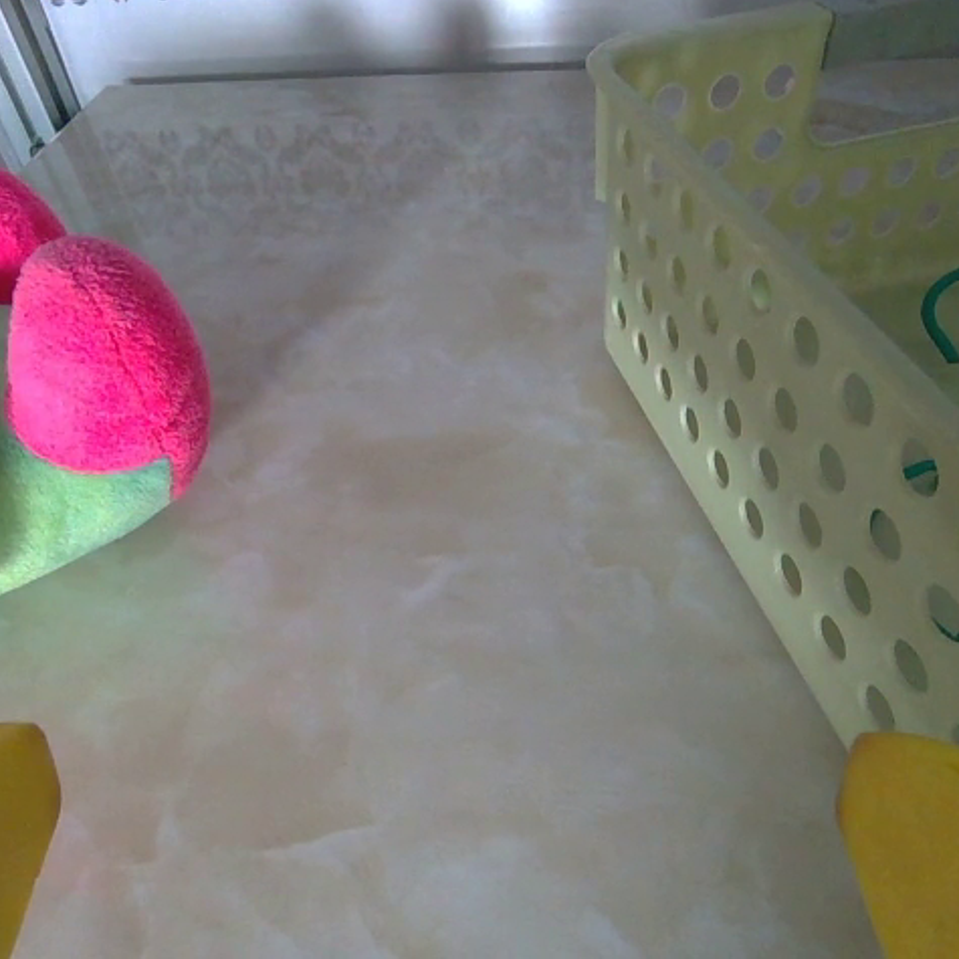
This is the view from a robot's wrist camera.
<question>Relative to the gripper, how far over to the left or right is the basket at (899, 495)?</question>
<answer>right: 66 millimeters</answer>
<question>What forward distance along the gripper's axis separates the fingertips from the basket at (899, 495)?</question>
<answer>33 millimeters</answer>
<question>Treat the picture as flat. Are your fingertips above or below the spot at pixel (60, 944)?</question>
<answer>above</answer>
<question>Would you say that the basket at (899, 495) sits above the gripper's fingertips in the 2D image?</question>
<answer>yes</answer>
